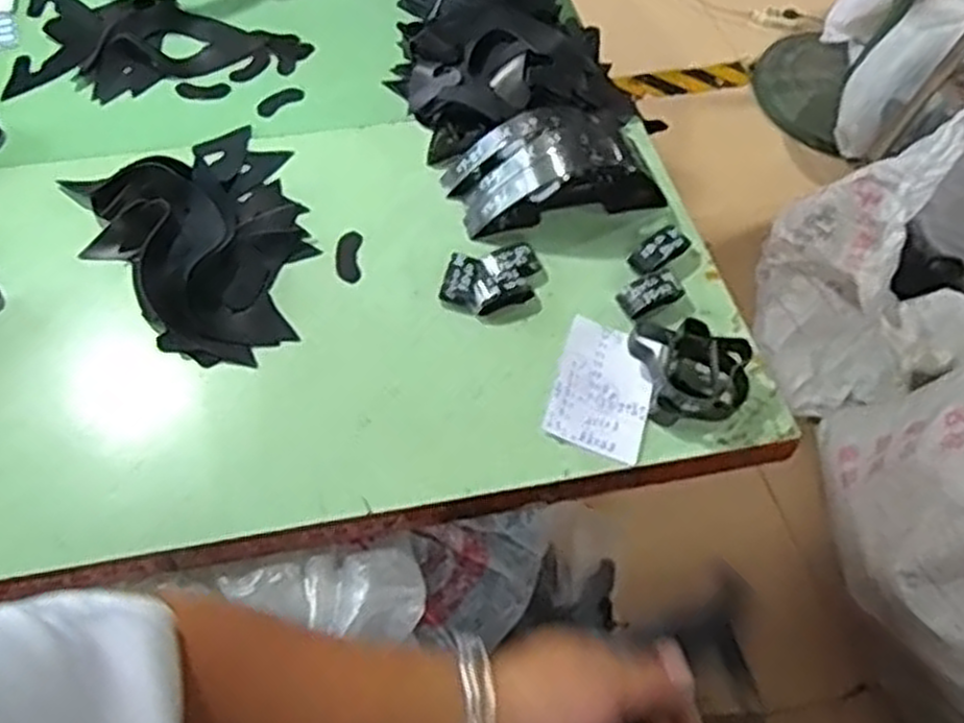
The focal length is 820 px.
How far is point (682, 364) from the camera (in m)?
0.869
